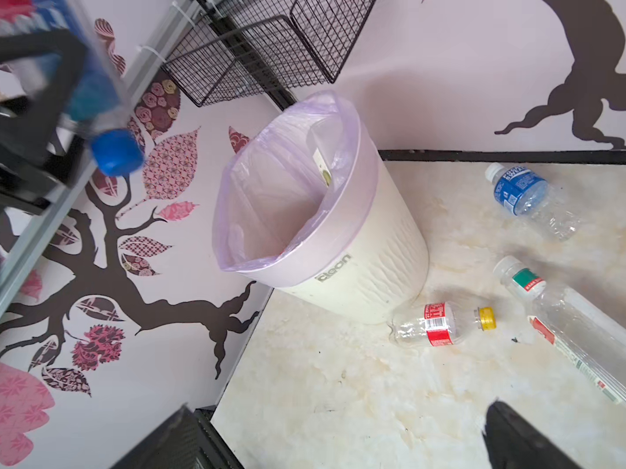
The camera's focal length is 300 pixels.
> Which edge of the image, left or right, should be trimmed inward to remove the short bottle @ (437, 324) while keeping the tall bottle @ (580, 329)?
Left
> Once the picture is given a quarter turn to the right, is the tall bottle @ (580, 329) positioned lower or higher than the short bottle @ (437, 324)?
Lower
